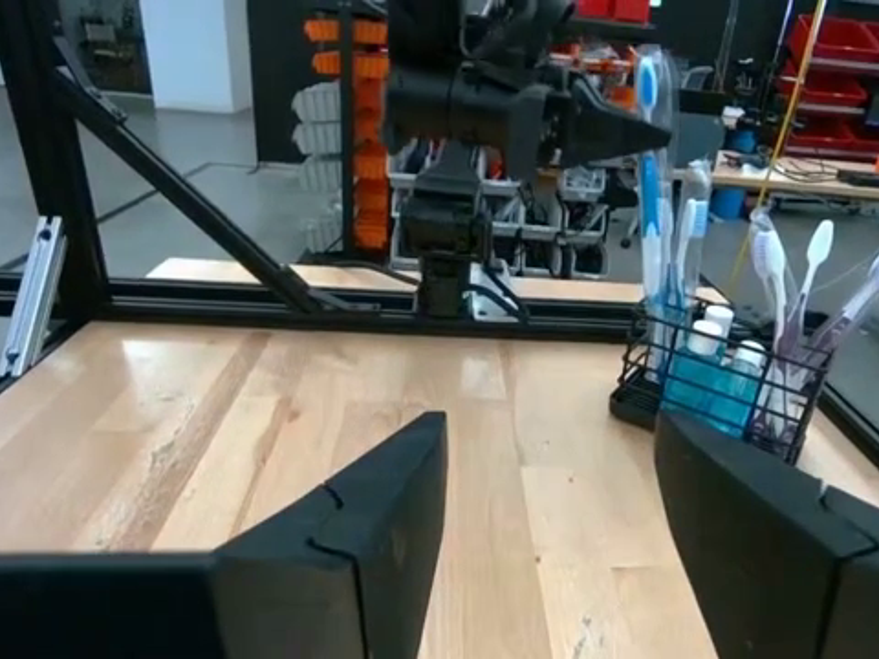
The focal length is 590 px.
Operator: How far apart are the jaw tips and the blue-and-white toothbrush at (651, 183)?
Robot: 14.5 in.
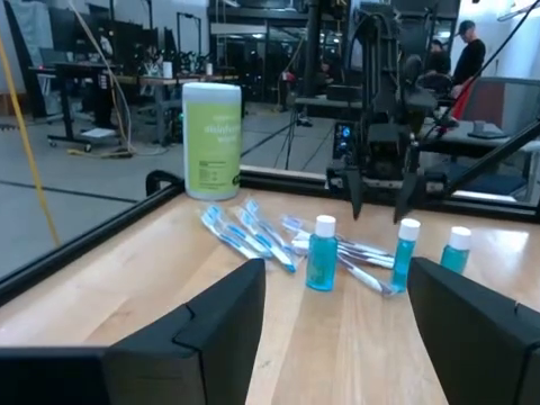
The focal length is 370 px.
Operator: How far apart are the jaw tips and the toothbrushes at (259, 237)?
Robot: 17.5 in.
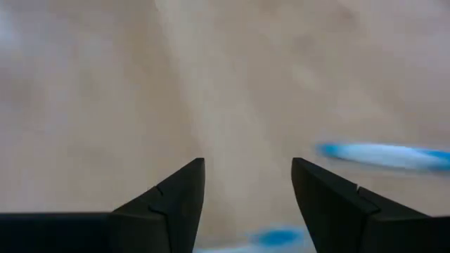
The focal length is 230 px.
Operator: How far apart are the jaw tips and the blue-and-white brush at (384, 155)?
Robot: 4.1 in.
